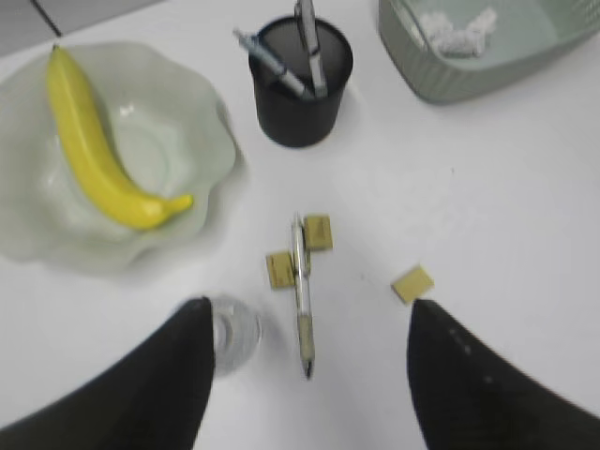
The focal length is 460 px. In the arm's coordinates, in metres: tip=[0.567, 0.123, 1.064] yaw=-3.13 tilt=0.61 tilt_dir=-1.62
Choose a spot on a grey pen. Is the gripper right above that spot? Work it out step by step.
Grey pen: pixel (298, 252)
Spot straight below the gripper: (290, 326)
Gap right in the image: about 0.006 m
Gap up in the image: about 0.064 m
Image right, in the arm's axes = (cos(yaw), sin(yaw)) = (cos(-3.13), sin(-3.13)) = (-1.000, -0.012)
Image up, in the arm's axes = (-sin(yaw), cos(yaw)) = (0.012, -1.000)
Move = gap right * image right + gap up * image up = 0.006 * (-1.000, -0.012) + 0.064 * (0.012, -1.000) = (-0.005, -0.064) m
Target = tip + move = (0.567, 0.123) + (-0.005, -0.064) = (0.562, 0.059) m
Distance to move = sqrt((-0.005)^2 + (-0.064)^2) = 0.064 m
Lined up (within 0.02 m)? 0.064 >= 0.02, so no
